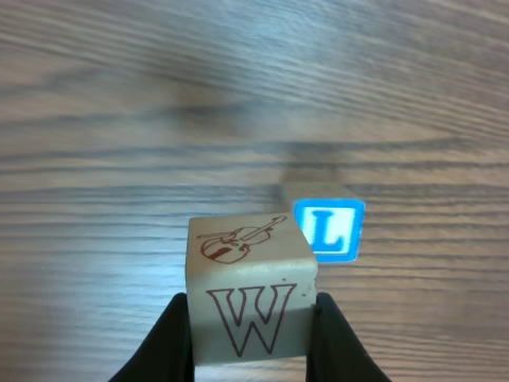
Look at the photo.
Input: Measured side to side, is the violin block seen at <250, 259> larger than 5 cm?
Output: No.
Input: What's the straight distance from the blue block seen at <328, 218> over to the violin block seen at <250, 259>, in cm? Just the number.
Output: 7.4
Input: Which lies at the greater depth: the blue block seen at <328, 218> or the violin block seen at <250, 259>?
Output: blue block
